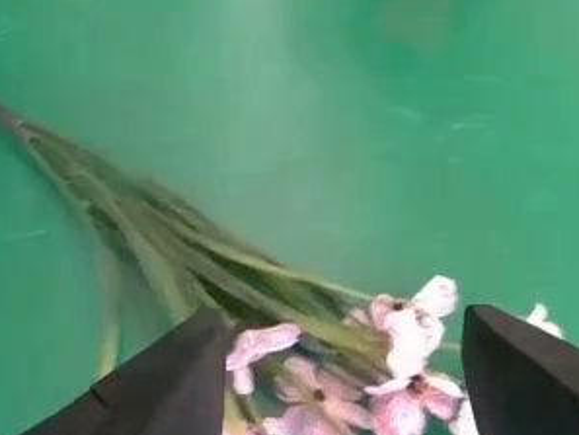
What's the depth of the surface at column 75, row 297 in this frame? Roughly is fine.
24 centimetres
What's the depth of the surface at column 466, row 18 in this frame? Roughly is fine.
31 centimetres
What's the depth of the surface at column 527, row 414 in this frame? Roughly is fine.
8 centimetres
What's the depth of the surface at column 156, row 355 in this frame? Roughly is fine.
8 centimetres
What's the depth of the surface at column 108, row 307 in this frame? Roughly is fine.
24 centimetres
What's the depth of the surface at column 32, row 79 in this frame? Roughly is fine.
27 centimetres
